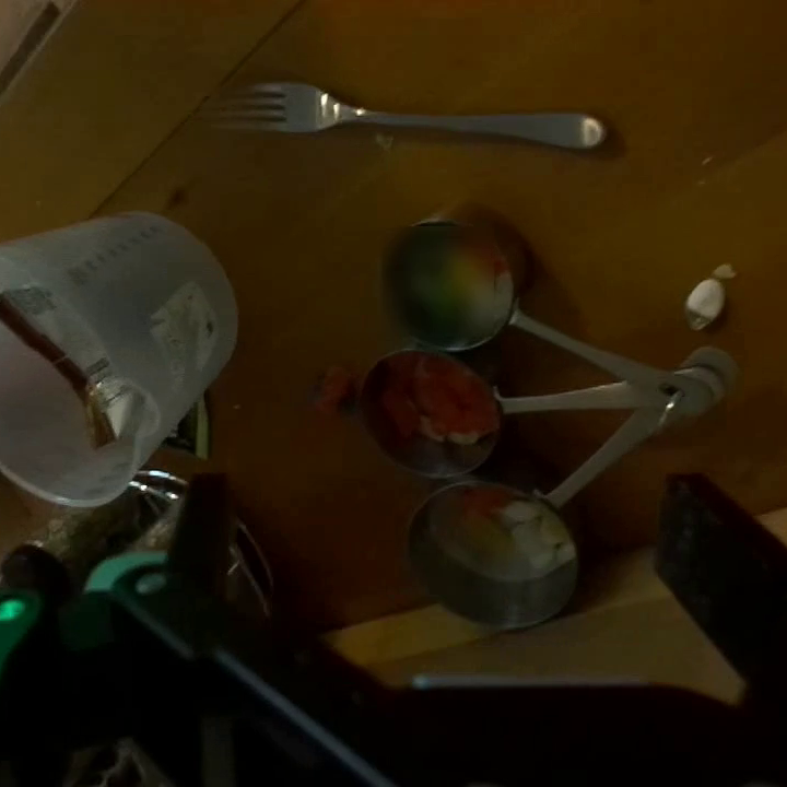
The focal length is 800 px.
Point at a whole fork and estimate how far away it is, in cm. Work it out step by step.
Pixel: (464, 125)
Edge pixels: (213, 103), (605, 128)
Span in the image = sqrt((605 - 213)**2 + (128 - 103)**2) = 393 px
Real span ~ 18.6 cm
Distance = focal length * real span / span in the image = 800 * 18.6 / 393 = 37.9 cm
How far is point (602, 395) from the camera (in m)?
0.349
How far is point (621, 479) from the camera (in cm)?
40.4
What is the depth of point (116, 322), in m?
0.356
